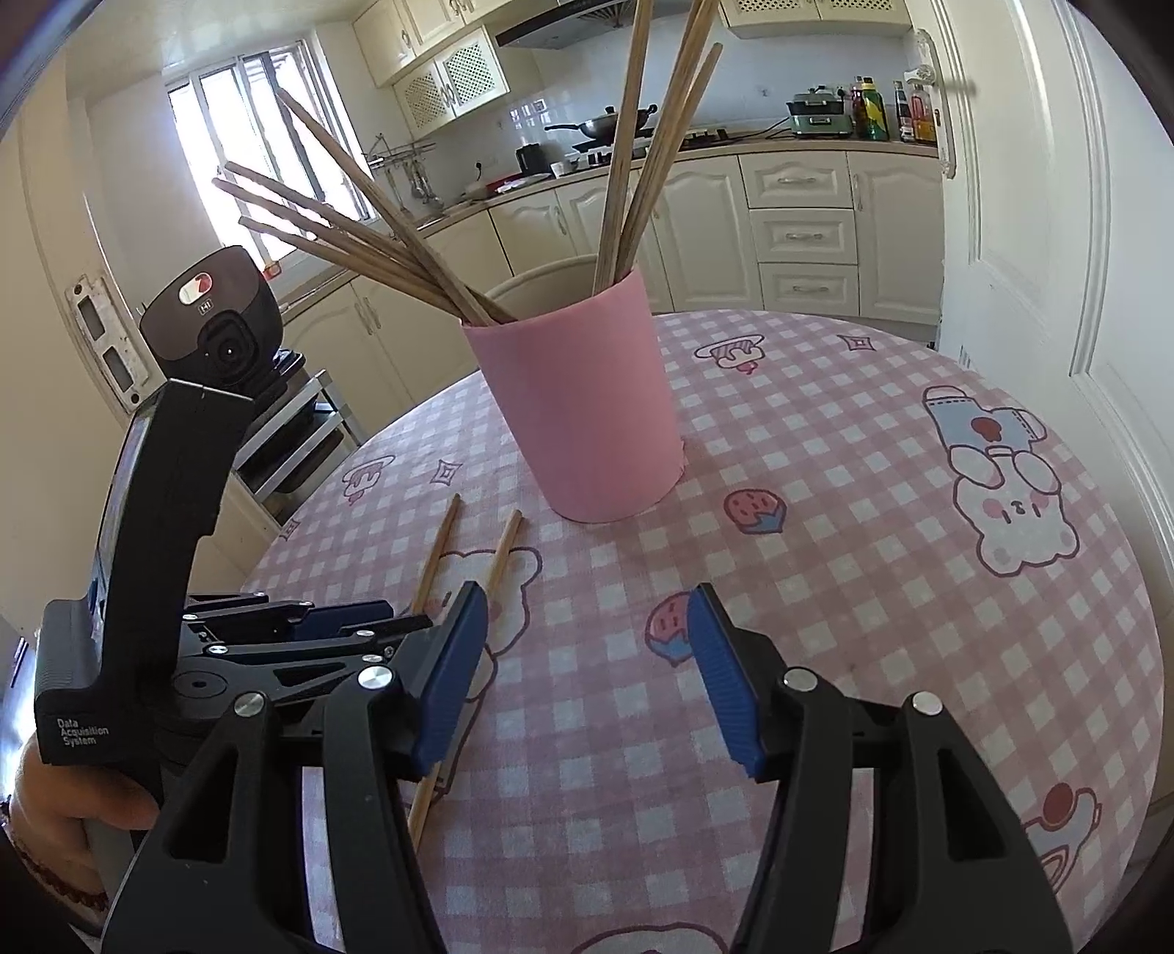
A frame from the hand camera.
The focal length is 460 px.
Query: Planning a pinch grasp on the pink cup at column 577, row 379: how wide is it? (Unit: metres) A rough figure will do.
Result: 0.07 metres
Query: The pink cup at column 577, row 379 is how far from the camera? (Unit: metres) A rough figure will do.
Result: 0.17 metres
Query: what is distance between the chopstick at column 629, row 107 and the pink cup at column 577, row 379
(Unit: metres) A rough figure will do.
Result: 0.10 metres
